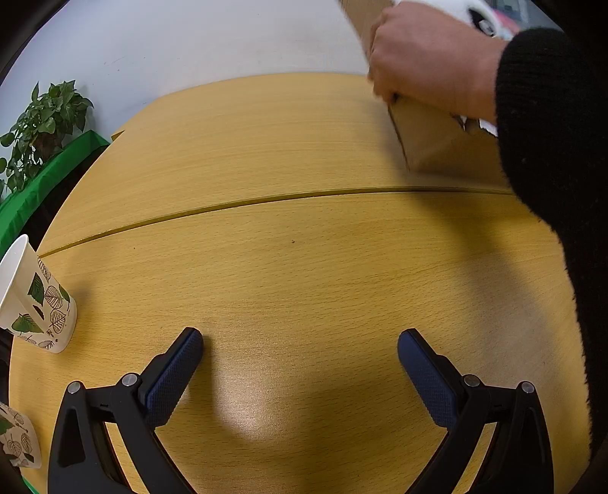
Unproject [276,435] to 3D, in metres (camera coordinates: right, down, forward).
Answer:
(-0.011, 0.078, 0.084)

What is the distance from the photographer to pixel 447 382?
0.209ft

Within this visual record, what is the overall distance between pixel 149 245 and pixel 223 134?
0.189 m

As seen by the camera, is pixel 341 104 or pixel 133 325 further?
pixel 341 104

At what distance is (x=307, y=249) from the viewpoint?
147 mm

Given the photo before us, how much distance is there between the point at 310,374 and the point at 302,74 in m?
0.859

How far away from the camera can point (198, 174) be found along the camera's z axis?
0.662 feet

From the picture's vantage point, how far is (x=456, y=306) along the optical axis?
0.400 ft

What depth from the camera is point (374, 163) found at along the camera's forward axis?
216 millimetres

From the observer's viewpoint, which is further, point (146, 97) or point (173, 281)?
point (146, 97)

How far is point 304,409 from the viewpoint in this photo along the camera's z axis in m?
0.093

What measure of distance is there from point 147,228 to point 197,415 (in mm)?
145

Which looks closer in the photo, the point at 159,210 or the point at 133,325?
the point at 133,325

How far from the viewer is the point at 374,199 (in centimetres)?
18.0

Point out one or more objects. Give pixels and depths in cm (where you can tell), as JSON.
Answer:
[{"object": "black knit sleeve", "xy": [550, 120]}, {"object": "light wooden desk", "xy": [304, 266], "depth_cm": 14.0}]

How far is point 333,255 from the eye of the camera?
145mm

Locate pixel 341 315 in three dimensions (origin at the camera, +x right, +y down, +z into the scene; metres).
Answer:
(0.021, 0.029, 0.121)

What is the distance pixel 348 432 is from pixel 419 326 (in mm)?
70
